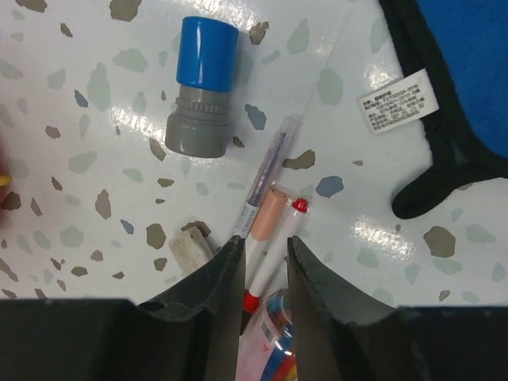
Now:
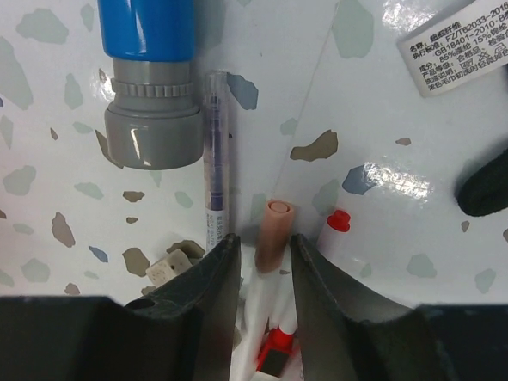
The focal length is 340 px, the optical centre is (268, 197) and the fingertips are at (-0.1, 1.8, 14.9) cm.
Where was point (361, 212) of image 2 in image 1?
[328, 211]
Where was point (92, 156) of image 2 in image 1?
[142, 150]
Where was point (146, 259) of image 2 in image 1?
[164, 234]
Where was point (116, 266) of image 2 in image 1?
[138, 238]
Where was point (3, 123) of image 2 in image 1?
[82, 119]
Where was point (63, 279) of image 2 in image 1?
[92, 246]
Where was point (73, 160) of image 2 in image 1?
[127, 151]
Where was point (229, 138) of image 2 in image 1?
[243, 148]
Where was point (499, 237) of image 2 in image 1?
[421, 239]
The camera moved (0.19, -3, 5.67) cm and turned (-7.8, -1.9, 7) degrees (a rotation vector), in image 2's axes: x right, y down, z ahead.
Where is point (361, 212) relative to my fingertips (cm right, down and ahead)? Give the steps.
Match in image 1: (328, 211)
Lens distortion: small
Corrected for the turn = (328, 211) rotated by (7.8, 1.9, -7) degrees = (338, 156)
Disparity in y = 156 - 212 = -56 px
Pixels from centre = 156 - 197 = -41 px
Depth = (focal length * move down - pixels from centre * move ahead) / disparity = (340 * (-3) - (-41) * 5.67) / (-56) = (-1020 - (-232.47)) / (-56) = -787.53 / (-56) = 14.1 cm
Right of the camera = (x - centre x) * depth / focal length = (361 - 268) * 14.1 / 340 = 3.9 cm
Down from the camera = (y - centre y) * depth / focal length = (212 - 197) * 14.1 / 340 = 0.6 cm
Offset = (right, down, depth) - fingertips = (3.9, 0.6, 14.1) - (-0.1, 1.8, 14.9) = (4.0, -1.2, -0.8) cm
Between the fingers? maybe
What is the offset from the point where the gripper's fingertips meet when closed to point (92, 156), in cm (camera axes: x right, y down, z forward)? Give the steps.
Match in image 1: (142, 150)
Lens distortion: small
Corrected for the turn = (142, 150) rotated by (7.8, 1.9, -7) degrees = (144, 118)
Disparity in x = 144 - 92 = 52 px
Pixels from centre = 144 - 268 = -124 px
Depth = (focal length * move right - pixels from centre * move ahead) / disparity = (340 * 0.19 - (-124) * 5.67) / 52 = (64.6 - (-703.08)) / 52 = 767.68 / 52 = 14.8 cm
Right of the camera = (x - centre x) * depth / focal length = (92 - 268) * 14.8 / 340 = -7.7 cm
Down from the camera = (y - centre y) * depth / focal length = (156 - 197) * 14.8 / 340 = -1.8 cm
Offset = (right, down, depth) - fingertips = (-7.7, -1.8, 14.8) - (-0.1, 1.8, 14.9) = (-7.6, -3.6, -0.1) cm
Between the fingers? no
